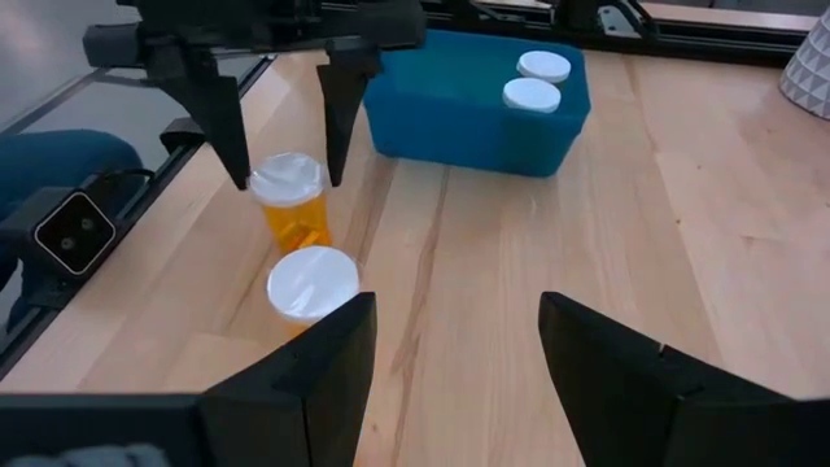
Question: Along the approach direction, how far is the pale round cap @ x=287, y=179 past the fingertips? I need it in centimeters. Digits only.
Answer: 16.2

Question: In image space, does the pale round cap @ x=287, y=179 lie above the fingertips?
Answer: yes

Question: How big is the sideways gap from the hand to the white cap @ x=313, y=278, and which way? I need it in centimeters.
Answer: 6.3 to the left

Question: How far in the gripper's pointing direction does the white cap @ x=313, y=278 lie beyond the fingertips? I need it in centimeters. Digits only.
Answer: 9.5

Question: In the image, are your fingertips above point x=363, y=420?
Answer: yes

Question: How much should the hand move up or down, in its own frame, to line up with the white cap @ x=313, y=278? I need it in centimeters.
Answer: 3.8 down

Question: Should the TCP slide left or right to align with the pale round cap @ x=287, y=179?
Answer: left

